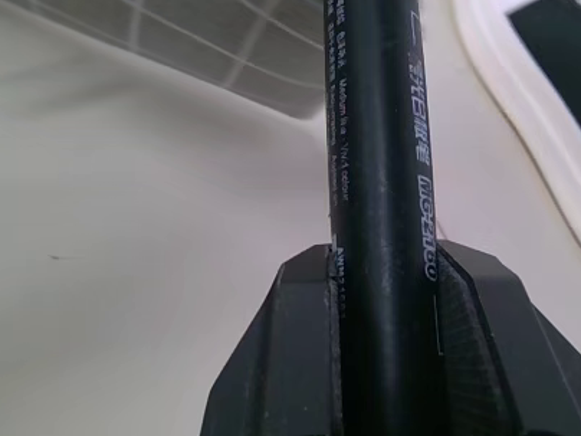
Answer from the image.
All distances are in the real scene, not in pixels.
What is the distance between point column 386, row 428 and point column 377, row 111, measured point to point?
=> 50 millimetres
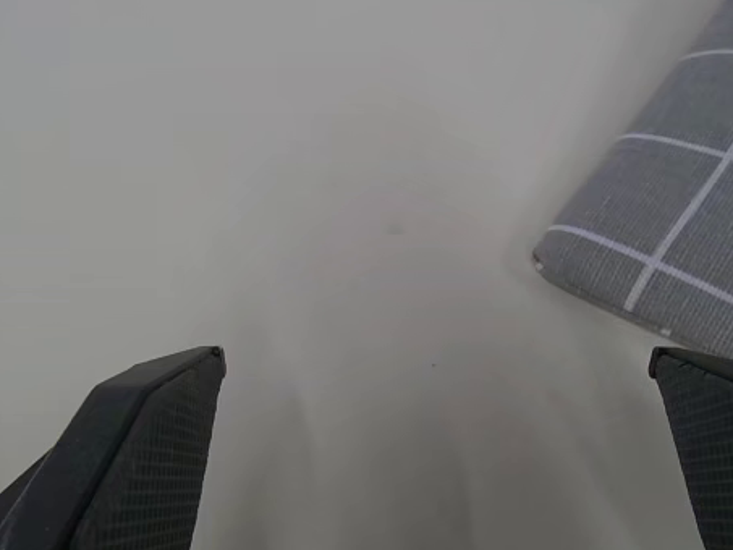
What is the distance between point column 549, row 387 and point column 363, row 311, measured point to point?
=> 45 millimetres
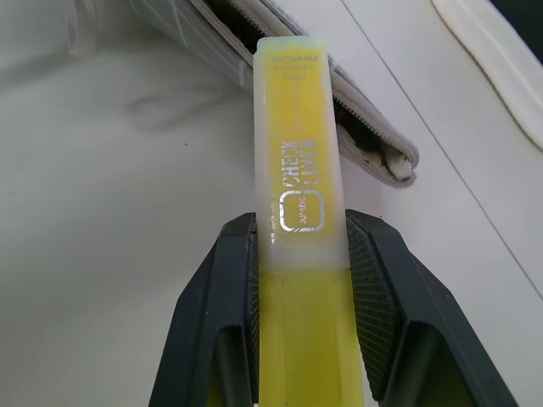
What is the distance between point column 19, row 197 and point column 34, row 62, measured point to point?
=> 75 millimetres
